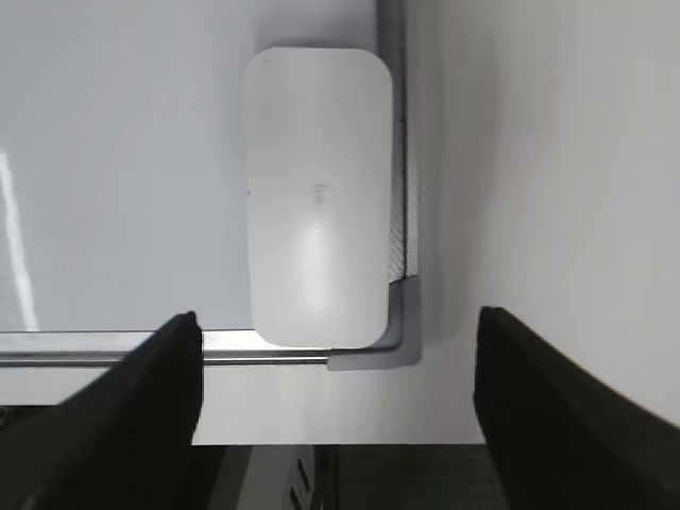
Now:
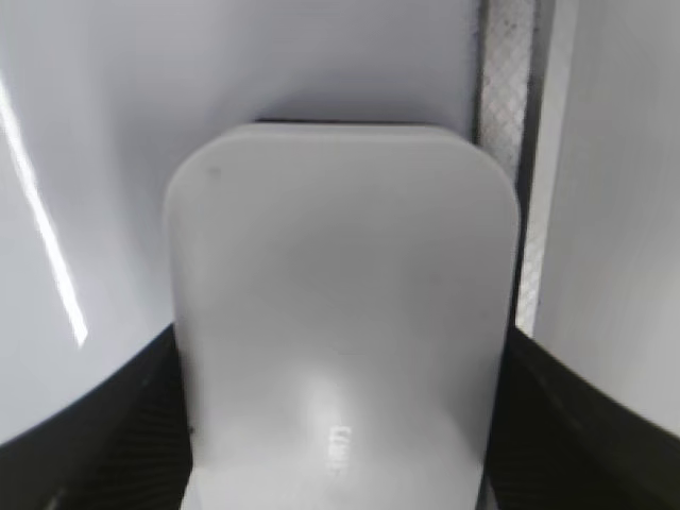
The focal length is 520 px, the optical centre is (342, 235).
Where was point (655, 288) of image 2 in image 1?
[506, 181]
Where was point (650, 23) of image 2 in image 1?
[479, 23]
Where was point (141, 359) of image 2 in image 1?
on the gripper
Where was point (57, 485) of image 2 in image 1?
on the gripper
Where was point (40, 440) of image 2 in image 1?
on the gripper
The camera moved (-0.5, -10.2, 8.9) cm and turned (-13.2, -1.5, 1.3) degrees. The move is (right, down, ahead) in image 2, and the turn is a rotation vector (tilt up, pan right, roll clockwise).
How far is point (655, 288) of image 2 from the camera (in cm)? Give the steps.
Same point in image 1: (506, 181)
Lens distortion: small
With the camera's turn undone = (506, 181) rotated by (13.2, 1.5, -1.3) degrees = (528, 49)
Parallax in y = 49 - 288 = -239 px
Pixels from centre = 49 - 235 = -186 px
Depth = (focal length * move down - pixels from centre * move ahead) / parallax = (520 * (-10.2) - (-186) * 8.9) / (-239) = (-5304 - (-1655.4)) / (-239) = -3648.6 / (-239) = 15.3 cm
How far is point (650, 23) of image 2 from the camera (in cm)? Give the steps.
Same point in image 1: (479, 23)
Lens distortion: small
With the camera's turn undone = (479, 23) rotated by (13.2, 1.5, -1.3) degrees = (507, -141)
Parallax in y = -141 - 23 = -164 px
Pixels from centre = -141 - 235 = -376 px
Depth = (focal length * move down - pixels from centre * move ahead) / parallax = (520 * (-10.2) - (-376) * 8.9) / (-164) = (-5304 - (-3346.4)) / (-164) = -1957.6 / (-164) = 11.9 cm
